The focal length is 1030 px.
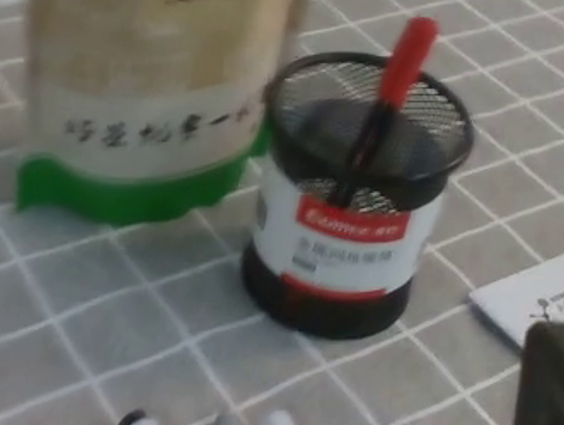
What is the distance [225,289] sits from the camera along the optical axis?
1.592 feet

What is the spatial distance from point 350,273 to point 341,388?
0.163 feet

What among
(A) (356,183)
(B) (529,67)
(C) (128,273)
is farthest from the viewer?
(B) (529,67)

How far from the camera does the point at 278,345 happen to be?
464 millimetres

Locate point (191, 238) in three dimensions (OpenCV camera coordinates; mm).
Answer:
(-45, 13, 508)

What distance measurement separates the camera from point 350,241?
43.5cm

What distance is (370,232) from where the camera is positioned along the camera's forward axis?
433 millimetres

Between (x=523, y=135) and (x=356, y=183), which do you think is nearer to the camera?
(x=356, y=183)

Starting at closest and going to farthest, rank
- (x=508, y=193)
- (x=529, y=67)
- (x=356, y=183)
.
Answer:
1. (x=356, y=183)
2. (x=508, y=193)
3. (x=529, y=67)

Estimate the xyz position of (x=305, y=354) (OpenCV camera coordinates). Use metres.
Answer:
(0.010, 0.063, 0.463)

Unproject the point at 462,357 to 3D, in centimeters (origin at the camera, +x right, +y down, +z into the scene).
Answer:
(8.1, 6.5, 47.8)

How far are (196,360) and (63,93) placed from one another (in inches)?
5.23

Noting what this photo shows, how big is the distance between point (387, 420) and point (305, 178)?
0.108 m

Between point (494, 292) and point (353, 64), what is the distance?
5.21 inches

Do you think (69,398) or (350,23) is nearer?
(69,398)

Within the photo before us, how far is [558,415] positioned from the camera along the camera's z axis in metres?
0.105

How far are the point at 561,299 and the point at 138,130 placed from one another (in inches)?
8.67

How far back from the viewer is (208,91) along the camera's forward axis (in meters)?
0.472

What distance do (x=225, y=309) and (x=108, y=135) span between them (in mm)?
97

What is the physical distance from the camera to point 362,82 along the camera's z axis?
1.578 ft

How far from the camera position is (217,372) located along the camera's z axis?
1.466 ft

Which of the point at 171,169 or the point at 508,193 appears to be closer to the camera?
the point at 171,169

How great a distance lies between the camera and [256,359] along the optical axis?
45.6 centimetres
